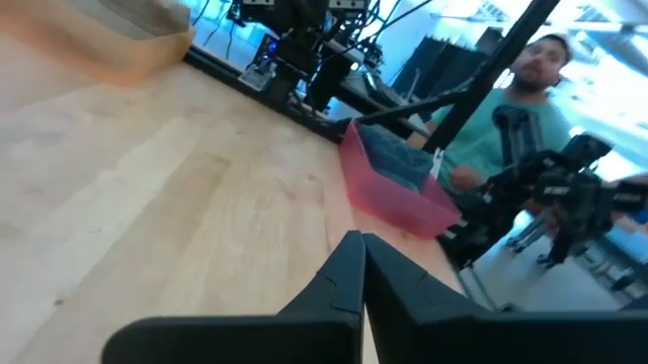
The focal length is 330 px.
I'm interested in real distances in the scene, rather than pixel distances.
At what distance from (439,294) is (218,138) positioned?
1.438 ft

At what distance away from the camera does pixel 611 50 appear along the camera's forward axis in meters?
3.893

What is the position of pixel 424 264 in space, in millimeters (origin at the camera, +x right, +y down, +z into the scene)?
(143, 115, 476)

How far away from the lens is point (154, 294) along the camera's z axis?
227 mm

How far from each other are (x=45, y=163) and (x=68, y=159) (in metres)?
0.018

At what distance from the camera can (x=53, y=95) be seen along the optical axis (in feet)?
1.123

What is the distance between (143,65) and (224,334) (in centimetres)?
52.6

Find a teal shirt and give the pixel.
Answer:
(554, 127)

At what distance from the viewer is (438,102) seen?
2.285 feet

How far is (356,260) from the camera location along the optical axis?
0.083 meters

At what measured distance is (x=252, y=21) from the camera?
47.9 cm

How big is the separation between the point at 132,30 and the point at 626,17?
210.47 inches

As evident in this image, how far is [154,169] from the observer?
332 millimetres

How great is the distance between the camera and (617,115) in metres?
3.820

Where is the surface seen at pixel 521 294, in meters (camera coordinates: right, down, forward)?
(1.721, 0.964, 2.860)

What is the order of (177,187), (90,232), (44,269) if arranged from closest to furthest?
(44,269)
(90,232)
(177,187)

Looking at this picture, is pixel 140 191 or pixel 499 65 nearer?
pixel 140 191

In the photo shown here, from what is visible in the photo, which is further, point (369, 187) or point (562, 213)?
point (562, 213)
